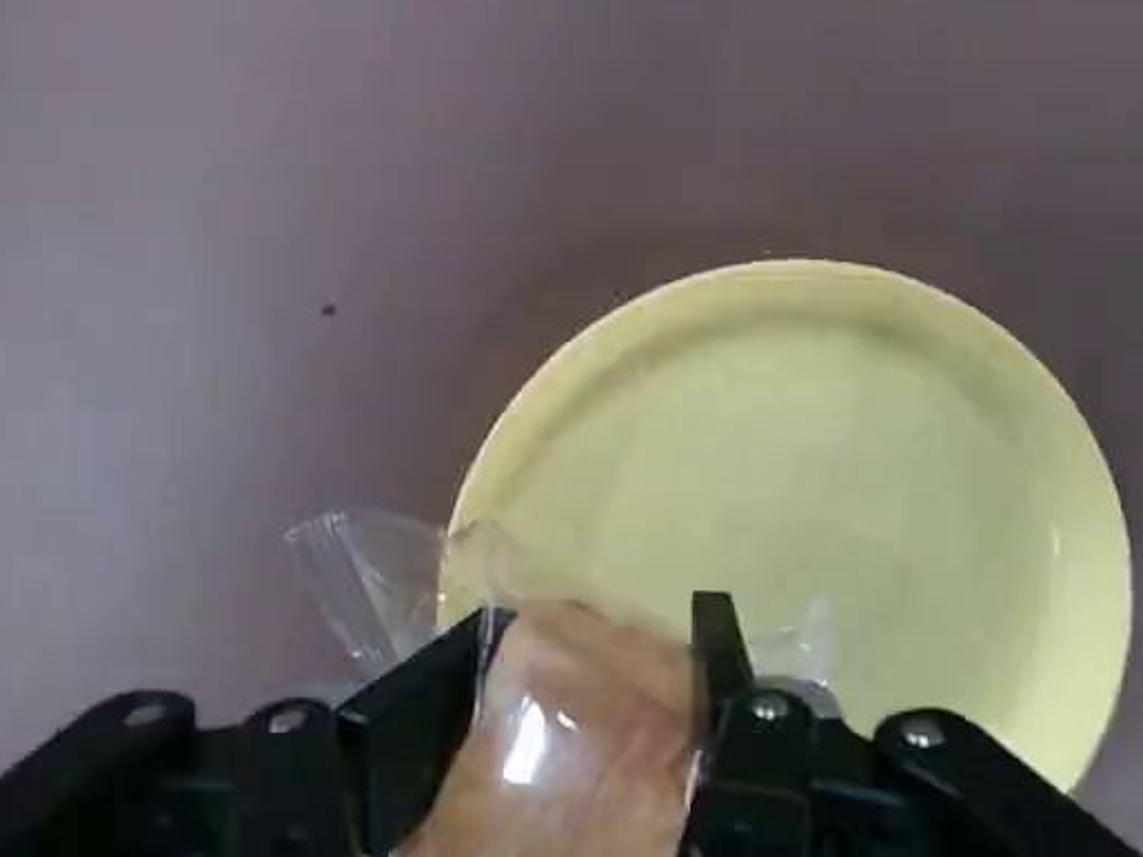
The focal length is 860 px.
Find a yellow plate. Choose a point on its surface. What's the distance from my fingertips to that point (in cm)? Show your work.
Where the fingertips would meet: at (604, 633), depth: about 15.6 cm
Yellow plate: at (775, 431), depth: about 23.8 cm
Forward = object depth - fingertip depth = 23.8 - 15.6 = 8.2 cm
Right of the fingertips: about 4.3 cm
Down from the fingertips: about -2.9 cm
Straight-line distance = sqrt(forward^2 + right^2 + down^2) = sqrt(8.2^2 + 4.3^2 + (-2.9)^2) = 9.7 cm
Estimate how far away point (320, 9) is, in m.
0.23
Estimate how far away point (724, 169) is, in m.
0.24
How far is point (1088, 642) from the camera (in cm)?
23.9
